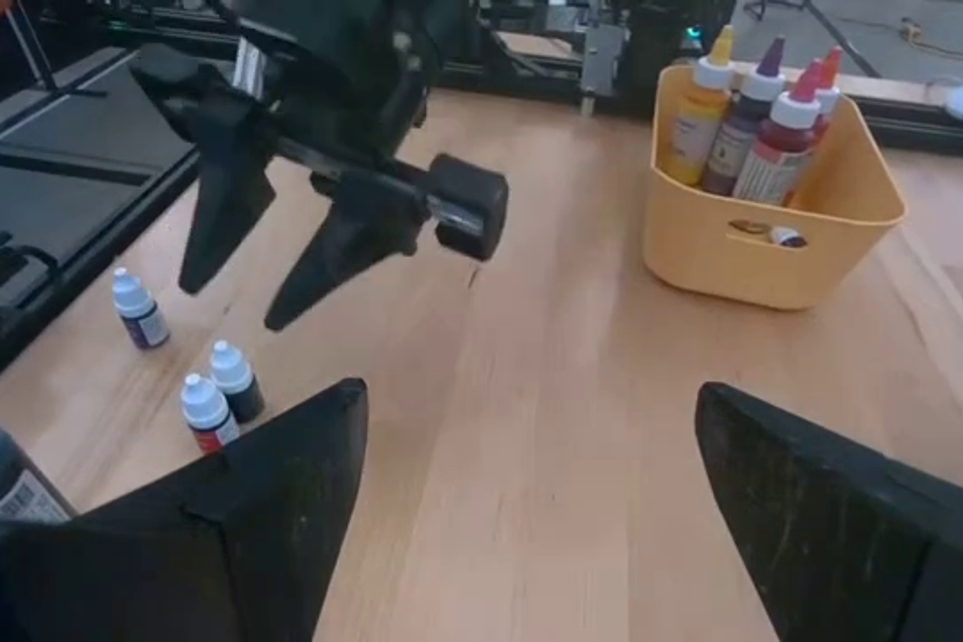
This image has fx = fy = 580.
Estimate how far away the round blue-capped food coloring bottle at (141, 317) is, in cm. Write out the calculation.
Physical size ≈ 4.6 cm
Endpoints: (118, 270), (156, 347)
Size in the image = √((156 - 118)² + (347 - 270)²) = 86 px
Distance from the camera = focal length · physical size / size in the image = 580 · 4.6 / 86 = 31.0 cm
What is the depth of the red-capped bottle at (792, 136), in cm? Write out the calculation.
Physical size ≈ 3.3 cm
Endpoints: (765, 123), (811, 145)
Size in the image = √((811 - 765)² + (145 - 123)²) = 51 px
Distance from the camera = focal length · physical size / size in the image = 580 · 3.3 / 51 = 37.5 cm
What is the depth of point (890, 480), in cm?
6.8
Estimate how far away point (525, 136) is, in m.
0.524
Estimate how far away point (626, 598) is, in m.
0.235
